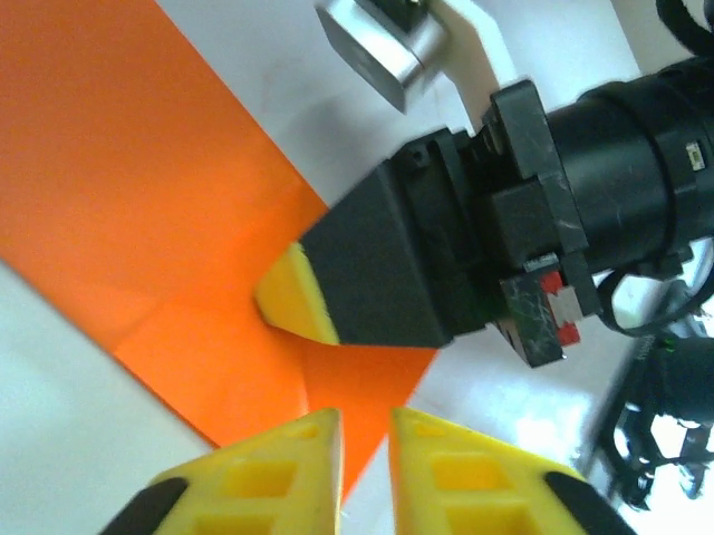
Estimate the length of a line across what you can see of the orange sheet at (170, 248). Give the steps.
Actual size ~ 9.6 cm
Endpoints: (79, 325), (282, 155)
Size in the image = sqrt((282 - 79)**2 + (325 - 155)**2) = 265 px
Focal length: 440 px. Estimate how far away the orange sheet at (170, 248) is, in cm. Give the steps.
Depth = focal length * actual size / size in the image = 440 * 9.6 / 265 = 15.9 cm
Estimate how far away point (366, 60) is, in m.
0.146
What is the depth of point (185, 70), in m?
0.163
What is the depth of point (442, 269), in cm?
13.3
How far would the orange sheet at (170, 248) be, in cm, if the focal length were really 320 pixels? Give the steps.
Depth = focal length * actual size / size in the image = 320 * 9.6 / 265 = 11.6 cm
